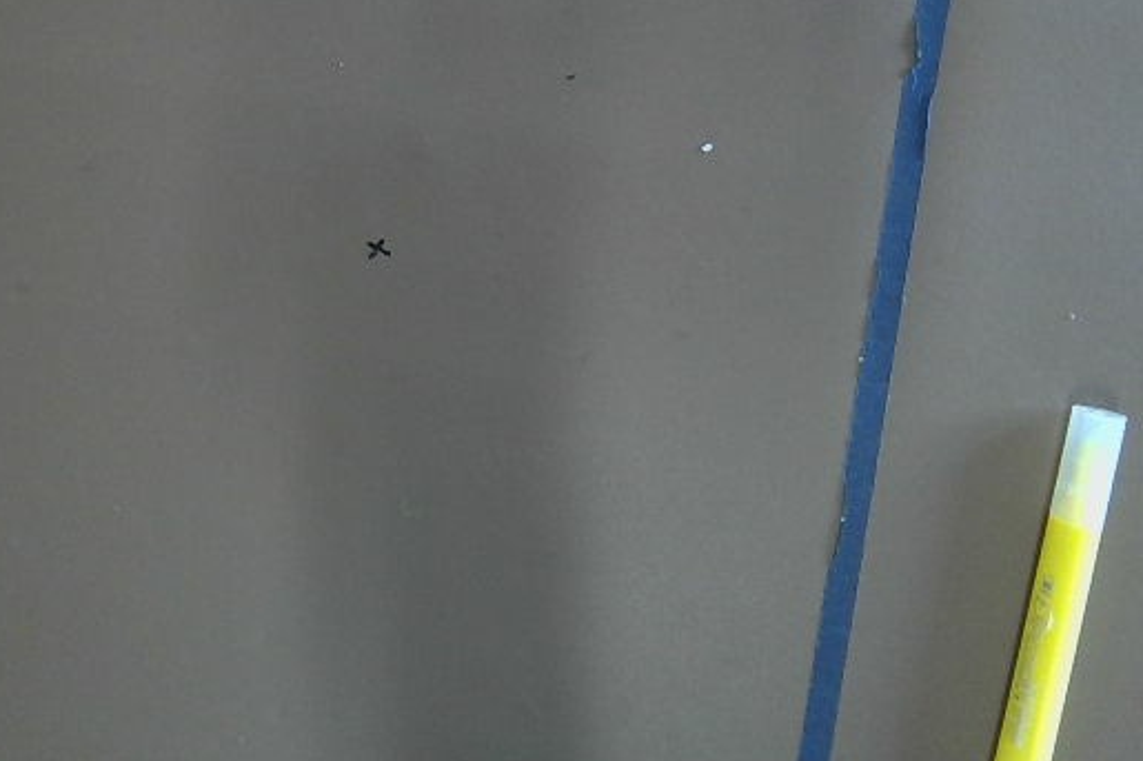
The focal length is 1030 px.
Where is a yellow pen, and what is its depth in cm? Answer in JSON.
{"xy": [1061, 589], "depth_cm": 32.5}
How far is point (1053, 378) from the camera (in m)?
0.33
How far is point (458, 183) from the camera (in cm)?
33.8
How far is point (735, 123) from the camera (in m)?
0.33
